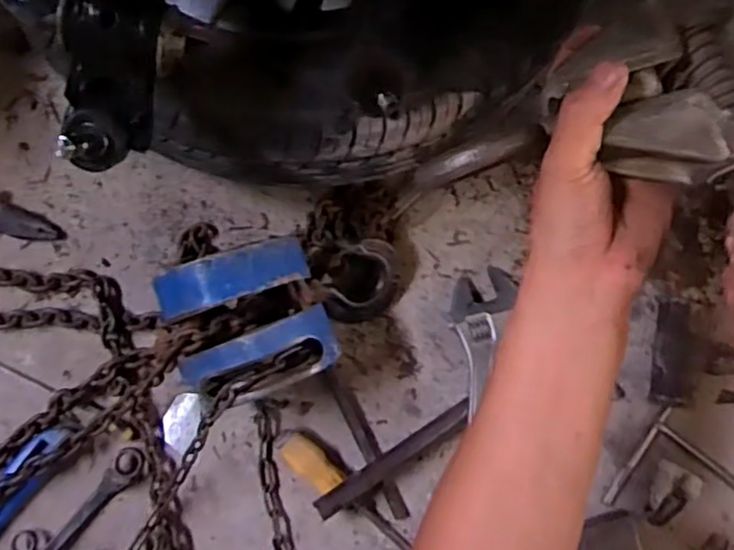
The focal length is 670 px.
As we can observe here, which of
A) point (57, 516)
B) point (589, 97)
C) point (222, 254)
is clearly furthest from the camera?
point (57, 516)

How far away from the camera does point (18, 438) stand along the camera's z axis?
642mm

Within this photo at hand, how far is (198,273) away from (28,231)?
24.6cm

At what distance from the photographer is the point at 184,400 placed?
0.683 metres

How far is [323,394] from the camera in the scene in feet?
2.267

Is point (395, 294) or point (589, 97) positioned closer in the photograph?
point (589, 97)

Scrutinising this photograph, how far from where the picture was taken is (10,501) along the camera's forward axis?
62.3cm

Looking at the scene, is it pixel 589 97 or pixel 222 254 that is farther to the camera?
pixel 222 254

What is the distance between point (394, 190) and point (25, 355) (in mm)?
423

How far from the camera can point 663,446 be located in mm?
707

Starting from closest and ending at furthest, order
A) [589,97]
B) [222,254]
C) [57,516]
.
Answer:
[589,97]
[222,254]
[57,516]

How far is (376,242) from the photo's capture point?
0.677 metres

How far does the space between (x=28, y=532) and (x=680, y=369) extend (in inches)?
26.38

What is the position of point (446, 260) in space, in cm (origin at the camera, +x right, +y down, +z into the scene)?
(8.4, -1.5, 72.2)

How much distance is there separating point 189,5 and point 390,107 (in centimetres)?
23.4

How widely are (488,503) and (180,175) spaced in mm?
494

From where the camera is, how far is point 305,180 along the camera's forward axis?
2.018ft

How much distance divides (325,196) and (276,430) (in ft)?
0.812

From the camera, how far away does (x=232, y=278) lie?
0.557 metres

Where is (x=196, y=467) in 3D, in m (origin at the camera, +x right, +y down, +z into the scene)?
(-0.172, 0.193, 0.663)

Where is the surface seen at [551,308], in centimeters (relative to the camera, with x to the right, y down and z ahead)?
(10.0, 1.8, 37.1)

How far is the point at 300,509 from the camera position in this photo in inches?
26.55
